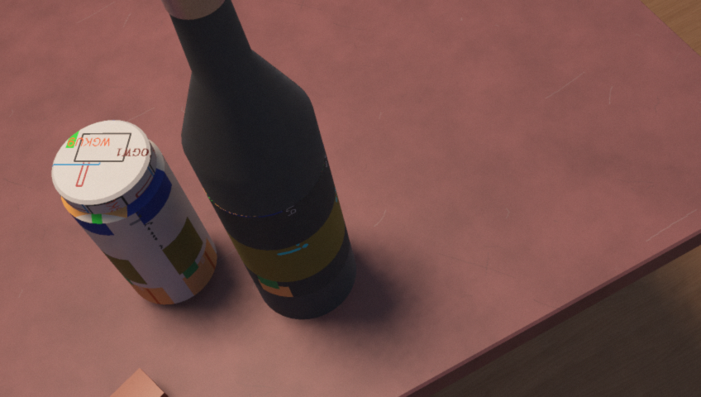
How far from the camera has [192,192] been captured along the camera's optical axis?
2.133 ft

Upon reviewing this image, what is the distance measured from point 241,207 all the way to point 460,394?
79.3 cm

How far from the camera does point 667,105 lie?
63.4 cm

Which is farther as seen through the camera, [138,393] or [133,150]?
[138,393]

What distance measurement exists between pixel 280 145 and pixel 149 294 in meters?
0.220

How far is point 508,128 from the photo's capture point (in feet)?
2.107

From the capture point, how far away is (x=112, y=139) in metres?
0.497

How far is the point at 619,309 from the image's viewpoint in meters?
1.187

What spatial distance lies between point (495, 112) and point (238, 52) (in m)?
0.325

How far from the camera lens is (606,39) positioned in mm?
677

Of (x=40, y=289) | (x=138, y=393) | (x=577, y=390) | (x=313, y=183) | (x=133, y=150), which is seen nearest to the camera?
(x=313, y=183)

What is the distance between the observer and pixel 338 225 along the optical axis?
51.6 cm

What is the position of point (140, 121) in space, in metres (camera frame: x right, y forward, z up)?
(-0.186, 0.698, 0.068)

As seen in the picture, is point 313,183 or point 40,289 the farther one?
point 40,289

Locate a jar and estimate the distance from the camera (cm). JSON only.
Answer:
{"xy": [135, 210], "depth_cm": 48.9}

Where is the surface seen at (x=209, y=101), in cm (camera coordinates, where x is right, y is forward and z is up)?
(-7.0, 39.5, 4.9)

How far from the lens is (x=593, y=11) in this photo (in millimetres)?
696

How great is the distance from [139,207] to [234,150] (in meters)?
0.111
